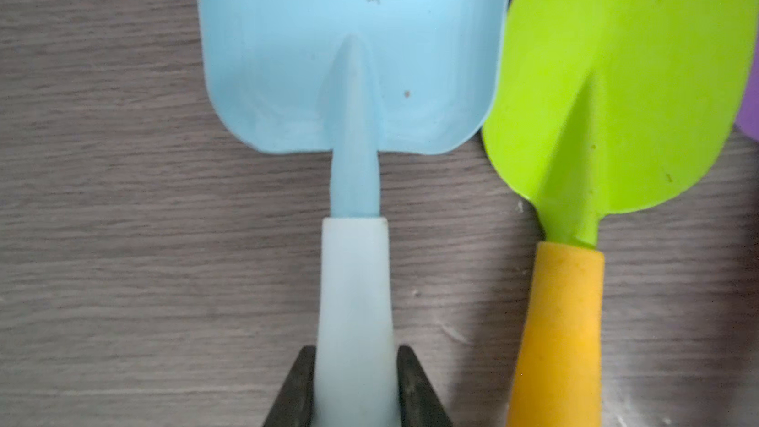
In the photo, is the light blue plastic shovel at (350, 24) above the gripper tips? yes
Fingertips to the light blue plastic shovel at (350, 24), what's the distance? ~9.9 centimetres
